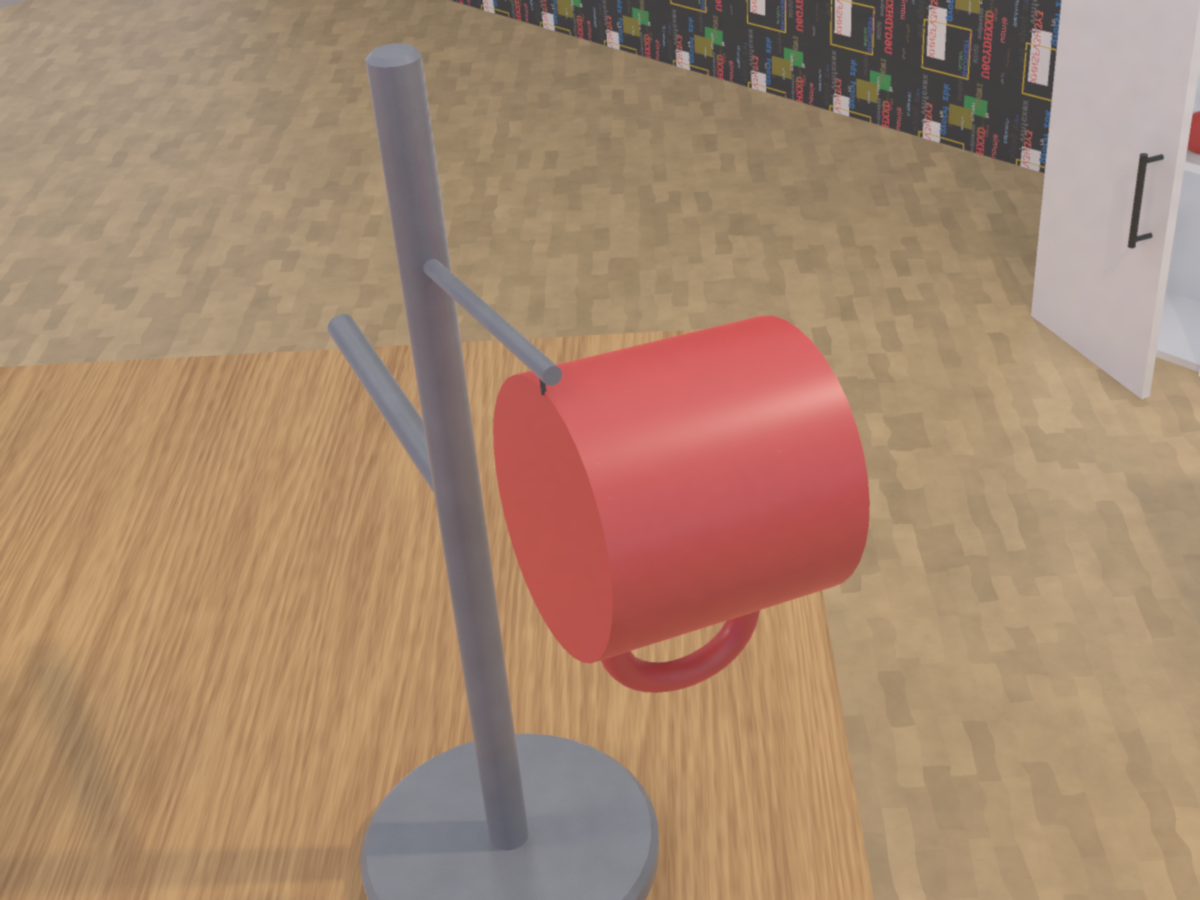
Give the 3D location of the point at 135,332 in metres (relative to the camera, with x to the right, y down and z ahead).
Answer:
(-0.789, -0.199, 2.634)

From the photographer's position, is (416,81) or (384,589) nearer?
(416,81)

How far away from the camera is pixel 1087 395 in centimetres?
226.8

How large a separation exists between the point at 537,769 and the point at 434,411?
0.222m

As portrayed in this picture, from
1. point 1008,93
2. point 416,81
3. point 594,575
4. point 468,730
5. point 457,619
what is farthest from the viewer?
point 1008,93

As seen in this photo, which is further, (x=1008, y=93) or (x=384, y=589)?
(x=1008, y=93)

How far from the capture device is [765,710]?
722mm

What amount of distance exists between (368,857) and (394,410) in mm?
193

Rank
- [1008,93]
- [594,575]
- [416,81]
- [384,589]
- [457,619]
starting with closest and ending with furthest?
[594,575] → [416,81] → [457,619] → [384,589] → [1008,93]

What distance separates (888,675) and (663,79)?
1974 millimetres

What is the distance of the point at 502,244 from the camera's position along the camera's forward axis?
281.5cm

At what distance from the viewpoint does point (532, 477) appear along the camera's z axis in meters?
0.455

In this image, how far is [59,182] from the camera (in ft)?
10.490

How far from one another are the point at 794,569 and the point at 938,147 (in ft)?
8.977

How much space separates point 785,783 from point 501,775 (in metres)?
0.138

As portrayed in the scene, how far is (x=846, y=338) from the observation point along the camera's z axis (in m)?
2.452

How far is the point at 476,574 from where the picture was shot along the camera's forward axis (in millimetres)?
564

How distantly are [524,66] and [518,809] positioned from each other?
3.117m

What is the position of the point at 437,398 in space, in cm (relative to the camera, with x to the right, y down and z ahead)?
(-5.5, -1.7, 52.1)

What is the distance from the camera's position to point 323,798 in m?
0.695

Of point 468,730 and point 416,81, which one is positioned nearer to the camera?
point 416,81

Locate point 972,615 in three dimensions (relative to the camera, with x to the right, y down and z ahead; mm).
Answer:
(452, 201, 1883)

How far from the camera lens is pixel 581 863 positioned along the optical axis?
2.087ft
